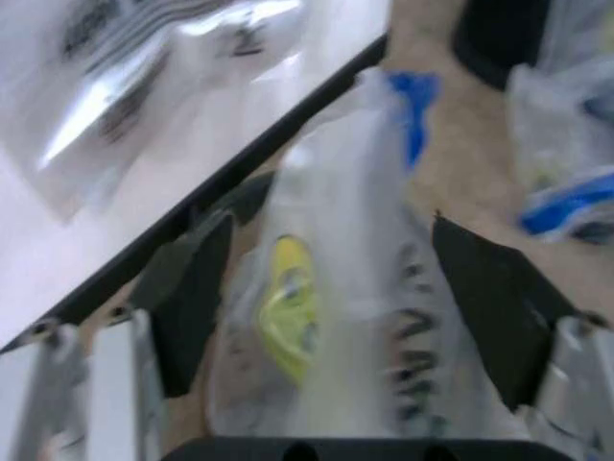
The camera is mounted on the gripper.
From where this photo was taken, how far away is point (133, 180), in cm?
43.1cm
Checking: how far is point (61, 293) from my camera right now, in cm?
43.7cm
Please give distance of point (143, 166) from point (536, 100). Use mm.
685mm
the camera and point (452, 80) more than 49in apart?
Nope
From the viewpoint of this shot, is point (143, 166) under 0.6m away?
Yep
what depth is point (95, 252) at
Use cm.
44.3cm
